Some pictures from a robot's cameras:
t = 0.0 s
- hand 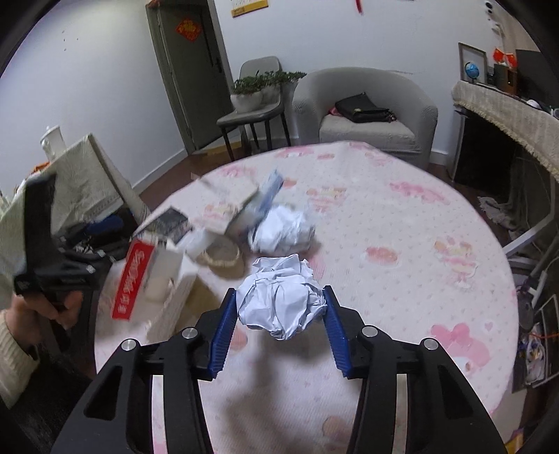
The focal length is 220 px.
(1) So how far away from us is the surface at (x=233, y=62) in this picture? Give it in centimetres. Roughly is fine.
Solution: 131 cm
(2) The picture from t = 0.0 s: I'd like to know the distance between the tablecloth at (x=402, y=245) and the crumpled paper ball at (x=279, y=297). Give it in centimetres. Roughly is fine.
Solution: 14 cm
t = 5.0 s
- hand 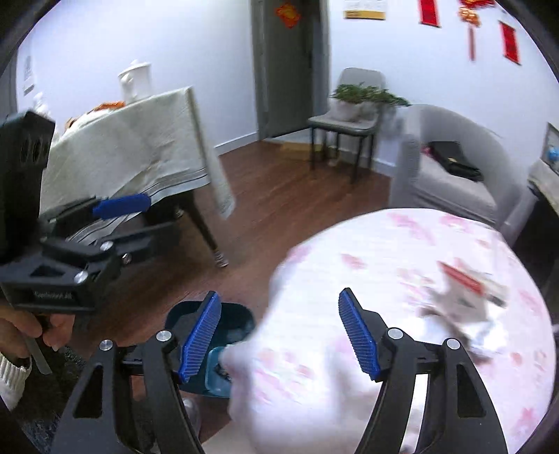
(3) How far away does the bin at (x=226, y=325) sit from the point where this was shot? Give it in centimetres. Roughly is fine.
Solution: 57 cm
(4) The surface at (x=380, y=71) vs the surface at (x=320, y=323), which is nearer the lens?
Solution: the surface at (x=320, y=323)
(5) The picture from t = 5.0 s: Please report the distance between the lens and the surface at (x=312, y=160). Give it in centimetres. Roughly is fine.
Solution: 141 cm
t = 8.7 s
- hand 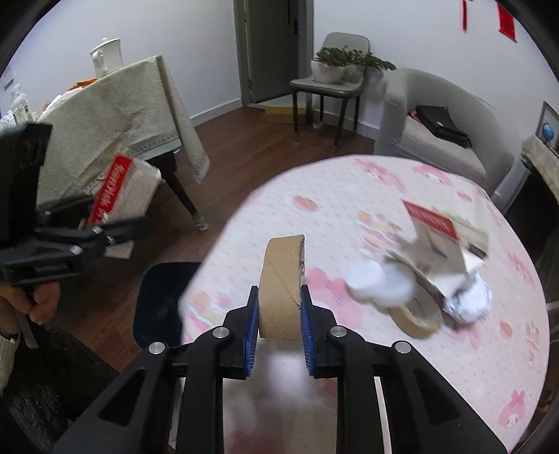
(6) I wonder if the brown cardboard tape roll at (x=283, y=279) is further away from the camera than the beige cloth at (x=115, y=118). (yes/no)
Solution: no
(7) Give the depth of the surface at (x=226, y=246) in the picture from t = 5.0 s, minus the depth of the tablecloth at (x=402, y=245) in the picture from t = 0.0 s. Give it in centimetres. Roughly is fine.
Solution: 84 cm
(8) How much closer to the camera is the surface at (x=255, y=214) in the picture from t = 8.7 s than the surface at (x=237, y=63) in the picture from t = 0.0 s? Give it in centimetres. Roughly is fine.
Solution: 109 cm
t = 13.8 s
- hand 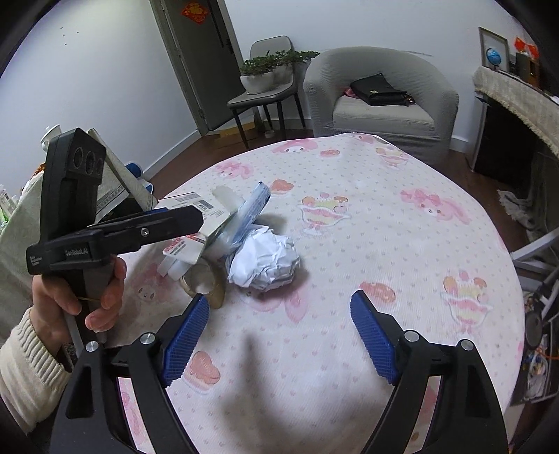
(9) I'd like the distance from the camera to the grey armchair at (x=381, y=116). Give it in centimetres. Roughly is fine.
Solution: 75 cm
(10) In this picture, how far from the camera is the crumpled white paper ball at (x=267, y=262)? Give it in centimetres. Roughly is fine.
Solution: 15 cm
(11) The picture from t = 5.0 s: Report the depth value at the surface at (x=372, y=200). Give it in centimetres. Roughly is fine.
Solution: 127 cm
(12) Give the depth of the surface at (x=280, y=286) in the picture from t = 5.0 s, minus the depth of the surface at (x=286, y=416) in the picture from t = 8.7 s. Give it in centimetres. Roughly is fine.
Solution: 12 cm
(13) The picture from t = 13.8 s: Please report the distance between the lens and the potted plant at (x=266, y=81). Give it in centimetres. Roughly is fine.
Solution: 111 cm
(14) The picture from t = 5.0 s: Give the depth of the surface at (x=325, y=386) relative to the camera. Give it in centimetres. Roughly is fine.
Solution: 14 cm
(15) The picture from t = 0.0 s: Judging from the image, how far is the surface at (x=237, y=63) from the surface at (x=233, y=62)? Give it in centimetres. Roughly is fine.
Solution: 5 cm
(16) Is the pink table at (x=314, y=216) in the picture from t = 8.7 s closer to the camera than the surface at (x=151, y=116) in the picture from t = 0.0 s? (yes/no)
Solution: yes
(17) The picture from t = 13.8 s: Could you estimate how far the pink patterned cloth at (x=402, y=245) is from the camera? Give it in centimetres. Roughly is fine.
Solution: 17 cm
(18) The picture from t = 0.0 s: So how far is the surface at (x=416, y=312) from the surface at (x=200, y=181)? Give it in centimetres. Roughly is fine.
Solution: 36 cm
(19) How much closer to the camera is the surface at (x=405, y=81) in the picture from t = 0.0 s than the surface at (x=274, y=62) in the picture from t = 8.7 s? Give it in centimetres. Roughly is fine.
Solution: 107 cm
